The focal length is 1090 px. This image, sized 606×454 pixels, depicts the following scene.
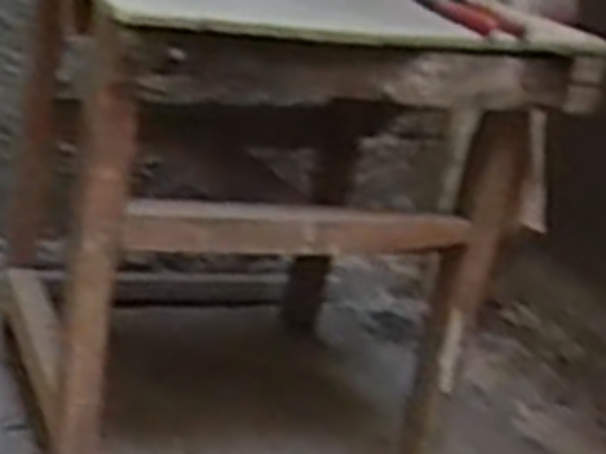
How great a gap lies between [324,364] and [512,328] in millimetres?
327

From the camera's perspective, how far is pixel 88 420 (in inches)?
43.53

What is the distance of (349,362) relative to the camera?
1.724 meters

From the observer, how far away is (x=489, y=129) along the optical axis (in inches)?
45.72

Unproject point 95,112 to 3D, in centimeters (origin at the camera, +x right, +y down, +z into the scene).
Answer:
(-19.3, -10.7, 101.1)

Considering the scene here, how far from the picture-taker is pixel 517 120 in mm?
1156

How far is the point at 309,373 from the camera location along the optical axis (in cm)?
172.7

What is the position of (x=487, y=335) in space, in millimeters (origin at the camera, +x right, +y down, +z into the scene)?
(295, 177, 1784)

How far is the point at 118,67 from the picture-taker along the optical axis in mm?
970

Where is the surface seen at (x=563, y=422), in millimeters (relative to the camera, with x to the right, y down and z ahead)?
(375, 286, 1608)

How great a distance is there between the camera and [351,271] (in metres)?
1.929

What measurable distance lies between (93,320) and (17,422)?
0.331 m

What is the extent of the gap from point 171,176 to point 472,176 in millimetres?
689

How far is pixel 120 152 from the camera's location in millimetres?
1004

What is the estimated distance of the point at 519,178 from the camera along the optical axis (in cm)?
121.0
